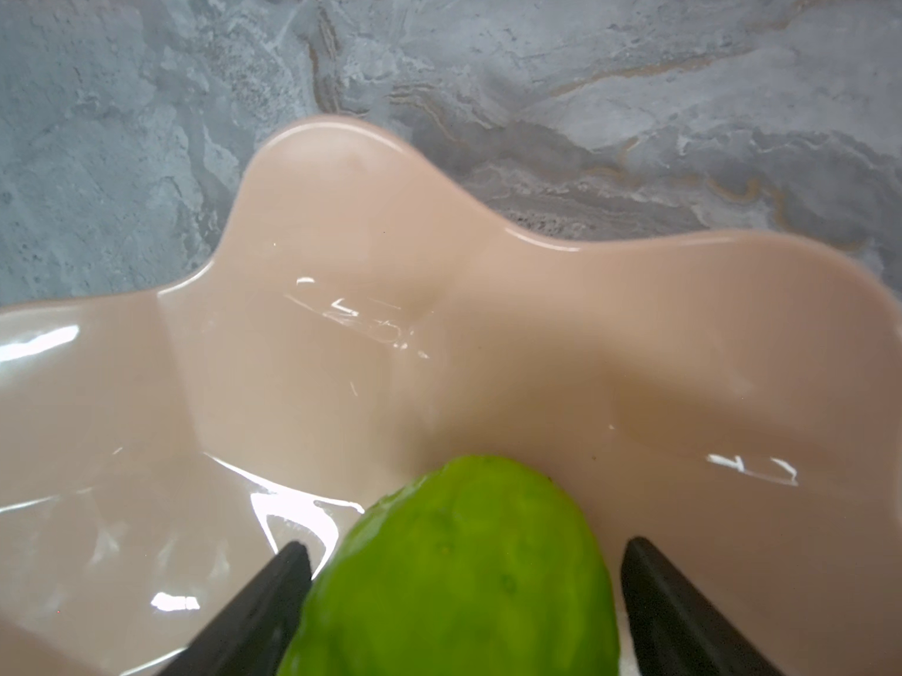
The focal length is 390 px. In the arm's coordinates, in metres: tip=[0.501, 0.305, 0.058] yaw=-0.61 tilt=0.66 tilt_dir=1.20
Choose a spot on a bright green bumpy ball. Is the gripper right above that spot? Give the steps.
Bright green bumpy ball: at (460, 599)
Spot straight below the gripper: (457, 561)
Offset right in the image ~ 0.005 m
Offset up in the image ~ 0.005 m (measured parallel to the ground, though from here the point appears below the landing spot)
Image right, in the arm's axes = (cos(yaw), sin(yaw)) = (cos(-0.61), sin(-0.61)) = (0.820, -0.573)
Image up, in the arm's axes = (-sin(yaw), cos(yaw)) = (0.573, 0.820)
Move = offset right * image right + offset up * image up = 0.005 * (0.820, -0.573) + 0.005 * (0.573, 0.820) = (0.007, 0.001) m
Goal = tip + move = (0.501, 0.305) + (0.007, 0.001) = (0.508, 0.306) m
Distance to move = sqrt(0.007**2 + 0.001**2) = 0.007 m
Lined up (within 0.02 m)? 0.007 < 0.02, so yes
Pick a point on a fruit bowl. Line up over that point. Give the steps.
Fruit bowl: at (166, 430)
Spot straight below the gripper: (457, 561)
Offset right in the image ~ -0.087 m
Offset up in the image ~ 0.028 m
Image right, in the arm's axes = (cos(yaw), sin(yaw)) = (cos(-0.61), sin(-0.61)) = (0.820, -0.573)
Image up, in the arm's axes = (-sin(yaw), cos(yaw)) = (0.573, 0.820)
Move = offset right * image right + offset up * image up = -0.087 * (0.820, -0.573) + 0.028 * (0.573, 0.820) = (-0.055, 0.073) m
Goal = tip + move = (0.501, 0.305) + (-0.055, 0.073) = (0.446, 0.378) m
Distance to move = sqrt((-0.055)**2 + 0.073**2) = 0.091 m
Already lined up (within 0.02 m)? 0.091 >= 0.02, so no
